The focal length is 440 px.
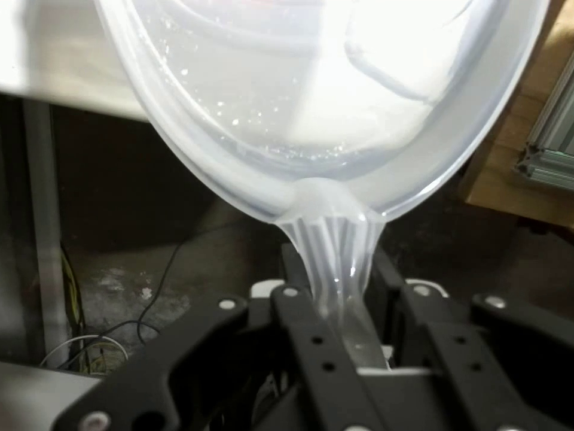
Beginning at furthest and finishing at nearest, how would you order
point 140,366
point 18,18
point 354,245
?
point 18,18
point 354,245
point 140,366

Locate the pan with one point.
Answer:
[251, 84]

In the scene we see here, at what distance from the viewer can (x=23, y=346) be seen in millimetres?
1394

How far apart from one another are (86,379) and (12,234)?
0.541m

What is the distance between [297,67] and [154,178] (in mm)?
1171

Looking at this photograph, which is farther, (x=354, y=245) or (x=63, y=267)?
(x=63, y=267)

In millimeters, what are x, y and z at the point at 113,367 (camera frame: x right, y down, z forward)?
(-644, 562, 1578)

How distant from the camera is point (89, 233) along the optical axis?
1.380m

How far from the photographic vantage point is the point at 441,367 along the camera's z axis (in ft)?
0.307

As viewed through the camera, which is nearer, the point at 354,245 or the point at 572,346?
the point at 572,346

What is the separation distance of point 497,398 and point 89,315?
5.394 feet

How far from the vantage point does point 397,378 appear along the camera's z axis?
0.097 metres

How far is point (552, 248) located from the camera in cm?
155.5

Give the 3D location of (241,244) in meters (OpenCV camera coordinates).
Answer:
(-0.150, 0.096, 1.438)

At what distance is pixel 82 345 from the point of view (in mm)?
1531

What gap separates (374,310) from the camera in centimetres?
15.6

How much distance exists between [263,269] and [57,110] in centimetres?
79.9

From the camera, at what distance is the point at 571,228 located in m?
0.580
